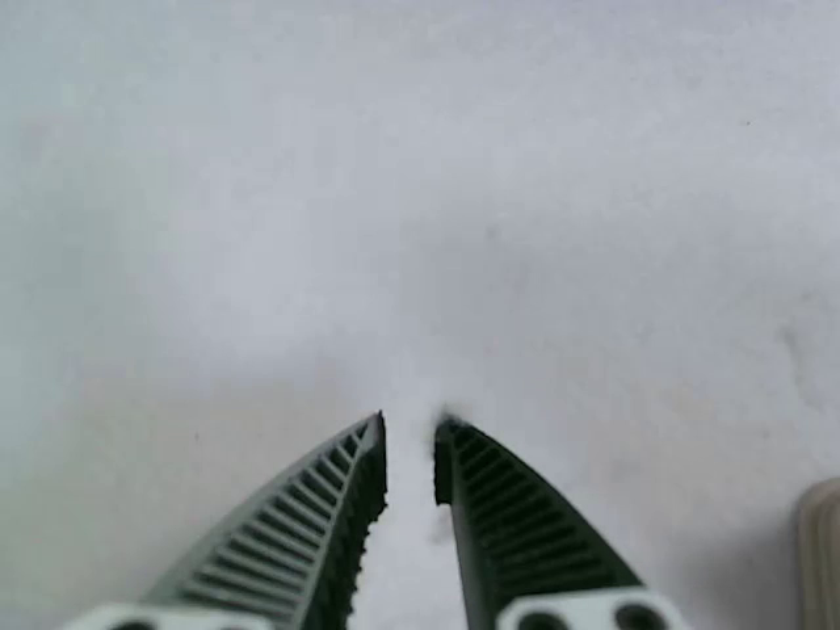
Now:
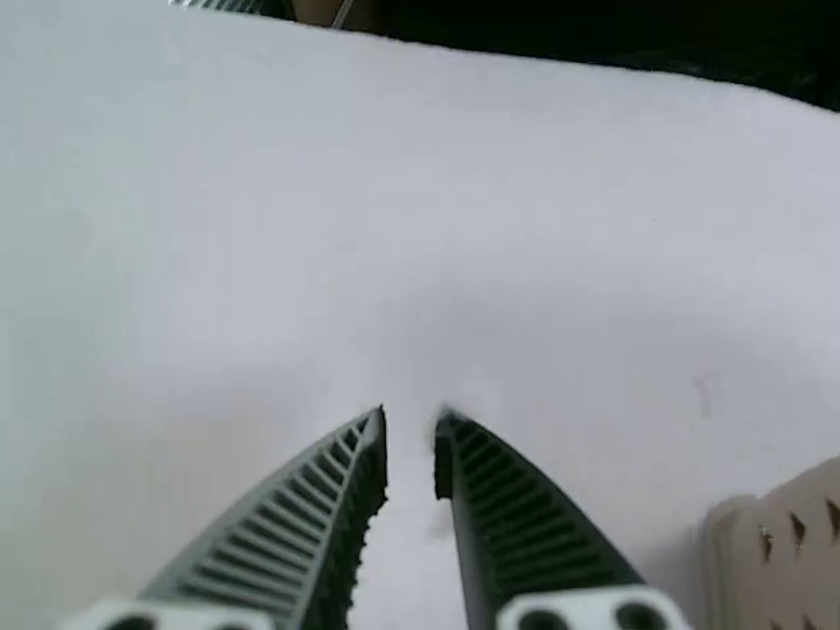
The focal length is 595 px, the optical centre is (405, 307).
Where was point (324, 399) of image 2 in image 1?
[348, 343]
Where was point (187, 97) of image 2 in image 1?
out of view
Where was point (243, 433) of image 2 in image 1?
[247, 382]
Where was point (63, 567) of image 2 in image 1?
[31, 538]
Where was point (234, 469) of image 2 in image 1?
[236, 426]
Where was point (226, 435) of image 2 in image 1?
[226, 383]
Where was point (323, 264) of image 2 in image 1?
[348, 170]
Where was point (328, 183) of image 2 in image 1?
[355, 63]
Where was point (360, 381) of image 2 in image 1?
[392, 322]
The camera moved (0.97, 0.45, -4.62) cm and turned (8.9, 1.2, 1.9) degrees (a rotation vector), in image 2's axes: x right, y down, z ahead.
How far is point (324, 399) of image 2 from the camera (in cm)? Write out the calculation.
Same point in image 1: (348, 343)
Lens distortion: small
Without the rotation = (348, 343) rotated by (-8.9, -1.2, -1.9) degrees = (337, 440)
Shift in y = 440 - 399 = 41 px
Pixels from centre = 440 - 307 = 133 px
Depth = (focal length · move down - pixels from centre · move ahead) / shift = (595 · 0.45 - 133 · (-4.62)) / 41 = (267.75 - (-614.46)) / 41 = 882.21 / 41 = 21.5 cm
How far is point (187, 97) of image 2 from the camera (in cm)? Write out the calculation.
Same point in image 1: out of view, so can't triangulate
Depth by eye ≈ 27.0 cm
